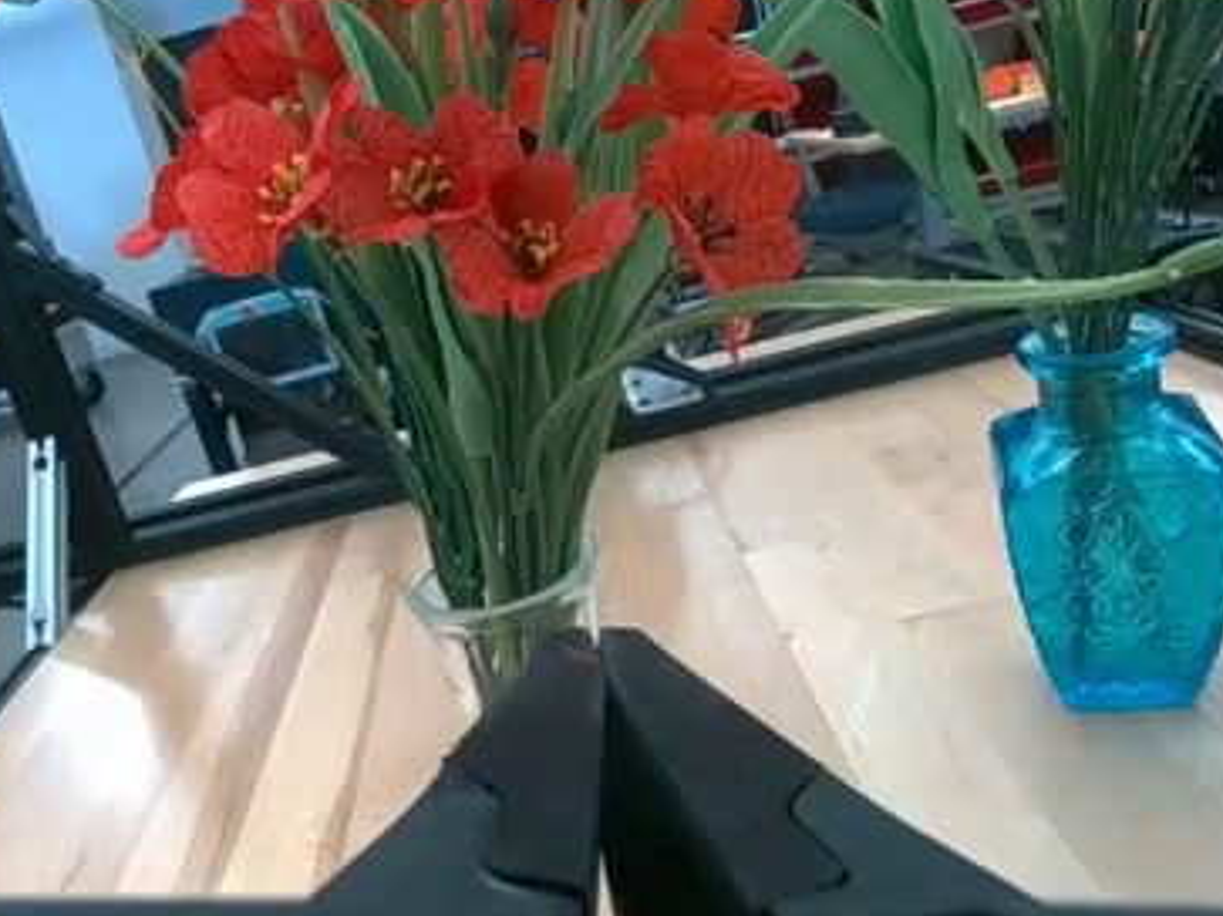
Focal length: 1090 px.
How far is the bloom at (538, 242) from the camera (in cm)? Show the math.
Real size ≈ 1.9 cm
Edge pixels: (493, 191), (573, 282)
Size in pixels = √((573 − 493)² + (282 − 191)²) = 121 px
Depth = focal length × real size / size in pixels = 1090 × 1.9 / 121 = 17.1 cm
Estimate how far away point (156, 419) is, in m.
4.104
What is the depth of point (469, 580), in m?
0.248
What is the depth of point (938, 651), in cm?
43.2
